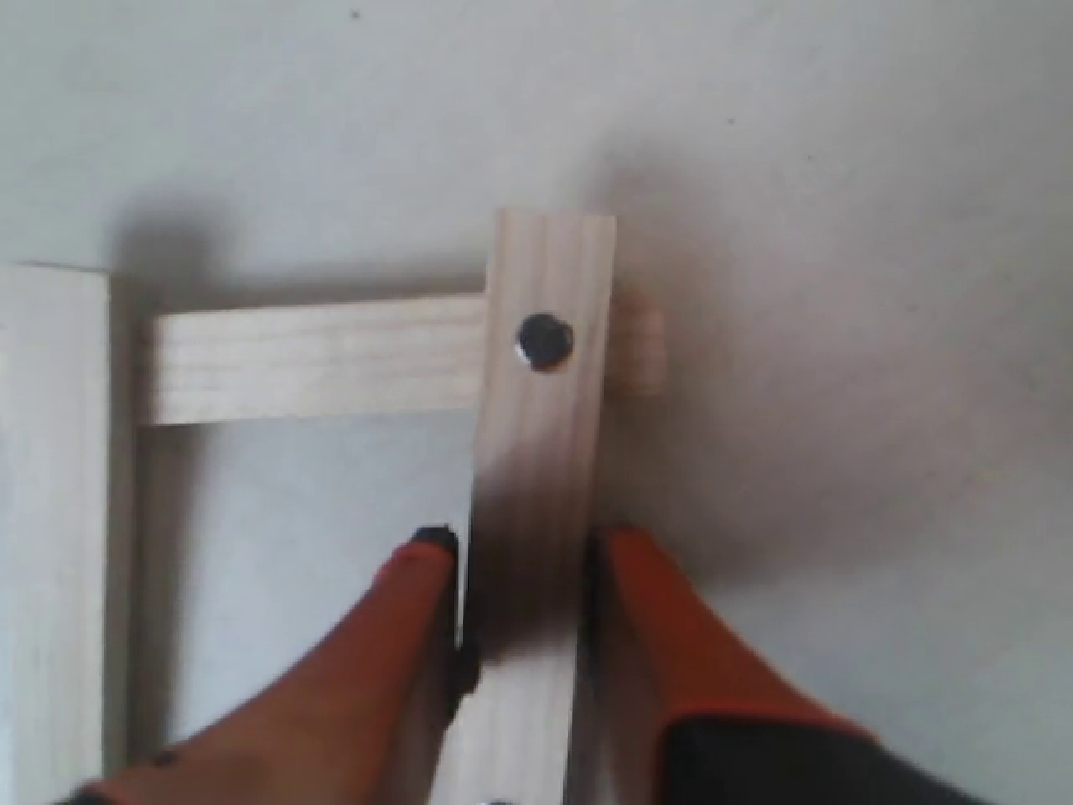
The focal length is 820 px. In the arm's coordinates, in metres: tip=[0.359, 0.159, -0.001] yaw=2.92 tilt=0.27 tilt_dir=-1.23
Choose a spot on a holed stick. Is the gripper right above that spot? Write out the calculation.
Holed stick: pixel (544, 420)
Spot straight below the gripper: (530, 588)
Error right in the picture ~ 0.002 m
Error up in the picture ~ 0.026 m
Picture right, in the arm's axes = (cos(yaw), sin(yaw)) = (cos(2.92), sin(2.92)) = (-0.976, 0.220)
Picture up, in the arm's axes = (-sin(yaw), cos(yaw)) = (-0.220, -0.976)
Move = error right * picture right + error up * picture up = 0.002 * (-0.976, 0.220) + 0.026 * (-0.220, -0.976) = (-0.008, -0.025) m
Target = tip + move = (0.359, 0.159) + (-0.008, -0.025) = (0.351, 0.134) m
Length of the move = sqrt((-0.008)**2 + (-0.025)**2) = 0.026 m
Lined up (within 0.02 m)? 0.026 >= 0.02, so no
